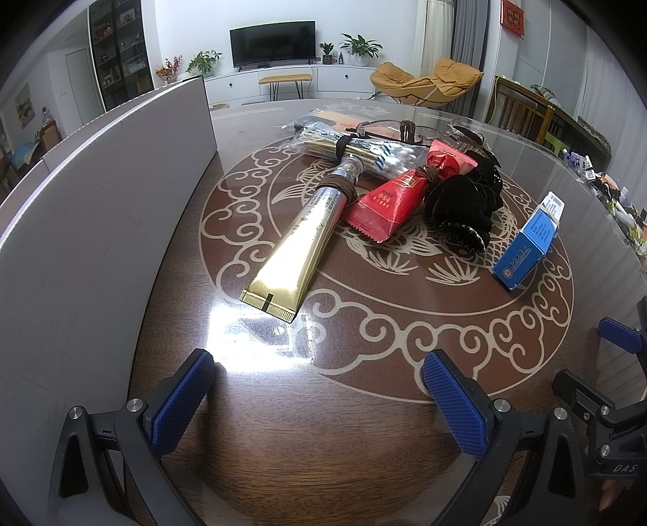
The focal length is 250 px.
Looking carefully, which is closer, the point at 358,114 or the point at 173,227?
the point at 173,227

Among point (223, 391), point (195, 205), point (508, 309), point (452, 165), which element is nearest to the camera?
point (223, 391)

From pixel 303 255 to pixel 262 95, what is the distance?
8.625 feet

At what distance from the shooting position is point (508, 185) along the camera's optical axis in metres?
0.227

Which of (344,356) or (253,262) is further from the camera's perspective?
(253,262)

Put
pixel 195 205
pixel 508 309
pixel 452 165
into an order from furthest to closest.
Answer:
pixel 195 205, pixel 452 165, pixel 508 309

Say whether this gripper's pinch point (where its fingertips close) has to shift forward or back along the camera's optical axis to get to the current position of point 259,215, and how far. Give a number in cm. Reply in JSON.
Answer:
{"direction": "forward", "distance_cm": 4.7}

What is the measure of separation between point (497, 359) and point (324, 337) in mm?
103

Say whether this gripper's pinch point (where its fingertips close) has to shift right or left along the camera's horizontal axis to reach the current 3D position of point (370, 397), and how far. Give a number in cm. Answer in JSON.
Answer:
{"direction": "right", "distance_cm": 2.5}

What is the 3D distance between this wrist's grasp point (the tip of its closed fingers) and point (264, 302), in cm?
3.5

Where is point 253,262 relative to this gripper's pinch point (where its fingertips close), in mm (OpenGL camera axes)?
(-39, 43, -21)

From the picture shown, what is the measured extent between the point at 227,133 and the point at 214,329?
302 millimetres

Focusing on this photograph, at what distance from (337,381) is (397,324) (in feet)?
0.145

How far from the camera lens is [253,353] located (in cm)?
11.7

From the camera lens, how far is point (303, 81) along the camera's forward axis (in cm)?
169.2

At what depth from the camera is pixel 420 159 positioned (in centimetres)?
17.7

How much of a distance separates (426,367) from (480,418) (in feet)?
0.159

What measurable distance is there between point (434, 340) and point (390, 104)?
480 millimetres

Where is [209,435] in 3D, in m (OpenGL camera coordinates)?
(-0.050, -0.074, -0.091)

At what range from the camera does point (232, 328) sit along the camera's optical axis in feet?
0.409

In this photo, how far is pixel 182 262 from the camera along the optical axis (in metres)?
0.153

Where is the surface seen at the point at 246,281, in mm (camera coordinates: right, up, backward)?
(-42, -3, -143)

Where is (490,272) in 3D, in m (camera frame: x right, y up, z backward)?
(0.124, 0.003, -0.146)

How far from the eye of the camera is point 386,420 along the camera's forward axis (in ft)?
0.317

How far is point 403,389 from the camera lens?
0.105 m

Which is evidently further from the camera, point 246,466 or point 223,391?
point 223,391

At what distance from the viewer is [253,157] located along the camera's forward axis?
24.0cm
